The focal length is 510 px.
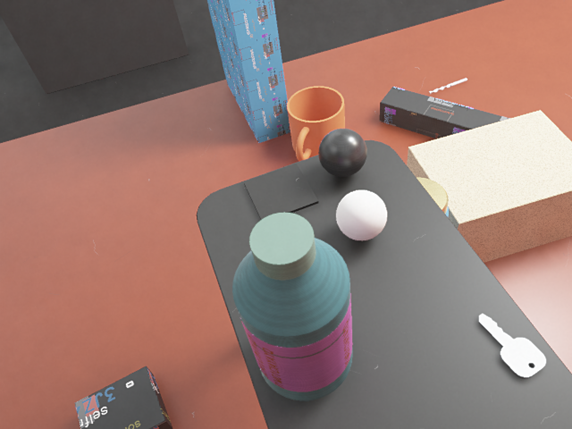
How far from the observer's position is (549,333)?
56.1 cm

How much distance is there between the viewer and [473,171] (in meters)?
0.59

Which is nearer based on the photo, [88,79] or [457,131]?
[457,131]

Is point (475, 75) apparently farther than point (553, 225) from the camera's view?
Yes

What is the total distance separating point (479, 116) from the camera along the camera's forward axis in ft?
2.43

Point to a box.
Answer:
(503,183)

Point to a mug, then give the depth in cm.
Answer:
(314, 109), 80.2 cm

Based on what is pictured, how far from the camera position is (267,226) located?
0.786ft

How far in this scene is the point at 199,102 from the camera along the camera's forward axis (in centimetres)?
90.5

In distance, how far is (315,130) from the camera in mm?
730

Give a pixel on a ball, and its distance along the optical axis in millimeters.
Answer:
(361, 215), 356 millimeters

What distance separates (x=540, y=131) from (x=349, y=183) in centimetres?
33.6

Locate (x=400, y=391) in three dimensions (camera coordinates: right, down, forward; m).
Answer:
(0.070, 0.107, 0.308)

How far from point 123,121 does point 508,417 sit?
0.78m

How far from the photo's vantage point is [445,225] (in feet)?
1.26

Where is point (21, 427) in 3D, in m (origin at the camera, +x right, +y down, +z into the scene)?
(-0.293, 0.236, 0.562)

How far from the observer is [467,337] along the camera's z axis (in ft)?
1.06

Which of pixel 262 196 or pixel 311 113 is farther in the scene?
pixel 311 113

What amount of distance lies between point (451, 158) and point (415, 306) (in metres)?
0.32

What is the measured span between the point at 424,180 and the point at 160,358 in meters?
0.36
